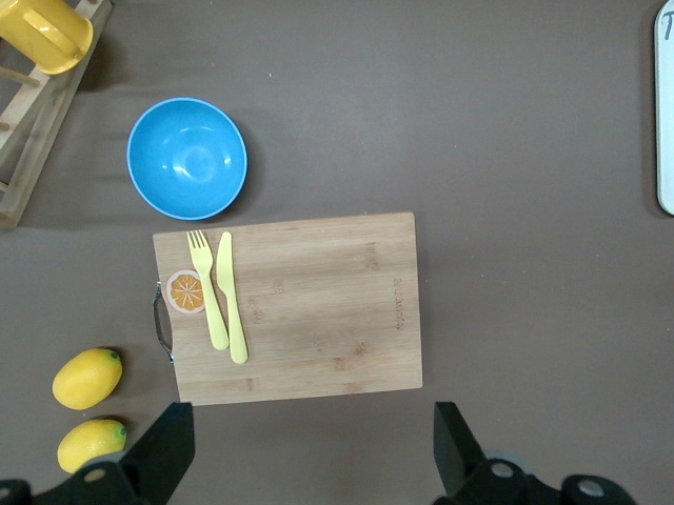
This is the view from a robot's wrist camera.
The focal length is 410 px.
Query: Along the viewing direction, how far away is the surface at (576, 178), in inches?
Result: Roughly 20.4 inches
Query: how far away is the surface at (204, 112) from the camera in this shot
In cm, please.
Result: Roughly 46.0 centimetres
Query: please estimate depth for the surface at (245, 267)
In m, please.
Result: Roughly 0.519 metres
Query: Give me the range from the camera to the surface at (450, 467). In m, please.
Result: Roughly 0.126 metres
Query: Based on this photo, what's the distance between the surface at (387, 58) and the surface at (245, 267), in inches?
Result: Roughly 12.3 inches
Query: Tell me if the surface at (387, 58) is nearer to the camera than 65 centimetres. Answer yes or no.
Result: Yes
